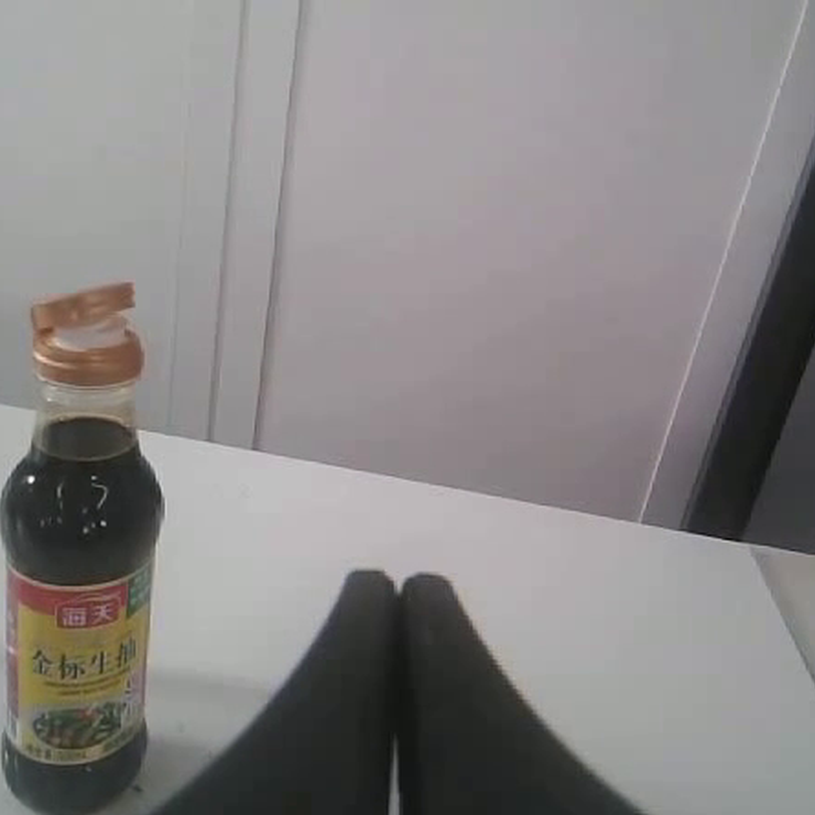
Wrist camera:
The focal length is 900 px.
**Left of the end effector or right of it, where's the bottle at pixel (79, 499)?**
left

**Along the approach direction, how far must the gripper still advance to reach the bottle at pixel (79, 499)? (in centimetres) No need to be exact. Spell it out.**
twenty-three centimetres

